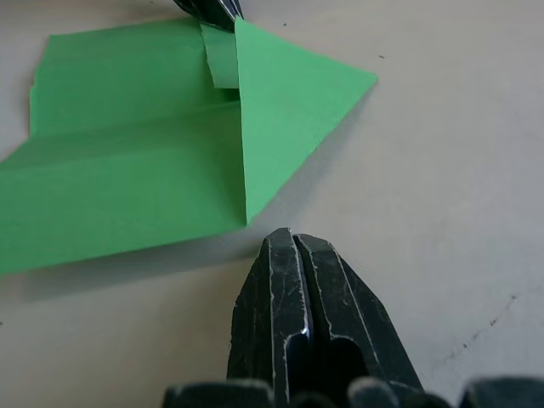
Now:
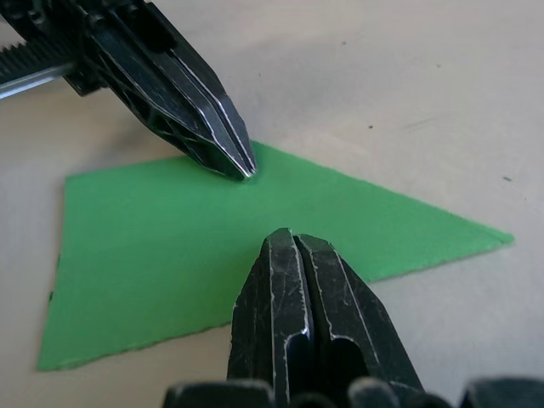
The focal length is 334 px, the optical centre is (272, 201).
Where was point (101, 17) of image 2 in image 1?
out of view
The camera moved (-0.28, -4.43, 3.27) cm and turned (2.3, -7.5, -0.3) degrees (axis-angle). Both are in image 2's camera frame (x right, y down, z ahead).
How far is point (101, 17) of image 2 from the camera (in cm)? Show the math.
In image 1: out of view, so can't triangulate
Depth ≈ 10.8 cm
